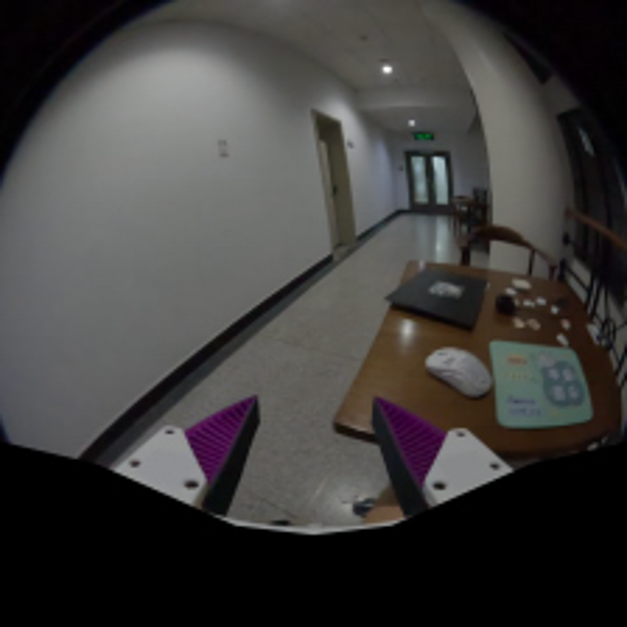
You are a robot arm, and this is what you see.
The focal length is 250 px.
d(the wooden table at pixel x=384, y=373, the surface at x=345, y=174):
3.797 m
d(the double door at pixel x=426, y=180, the surface at x=211, y=396):
7.190 m
d(the white wall at pixel x=141, y=225, the surface at x=393, y=348):
1.458 m
